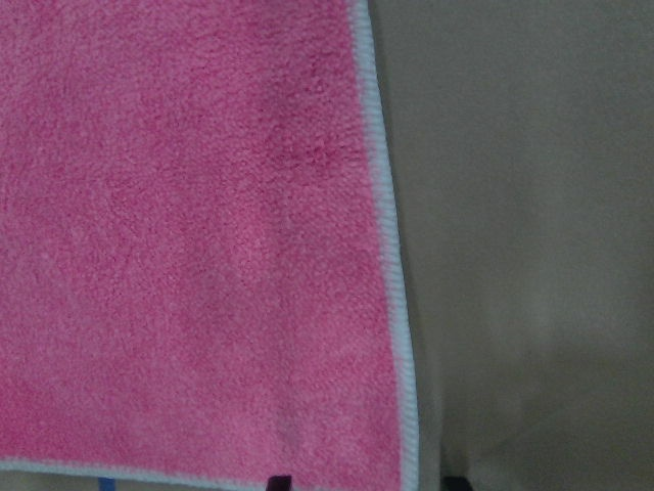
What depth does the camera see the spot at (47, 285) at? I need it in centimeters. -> 20.5
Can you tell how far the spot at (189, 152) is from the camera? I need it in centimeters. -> 17.2
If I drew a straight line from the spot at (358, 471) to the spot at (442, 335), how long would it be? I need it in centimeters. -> 5.7
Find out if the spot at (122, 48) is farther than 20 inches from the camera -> nope
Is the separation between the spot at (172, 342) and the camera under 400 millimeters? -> yep
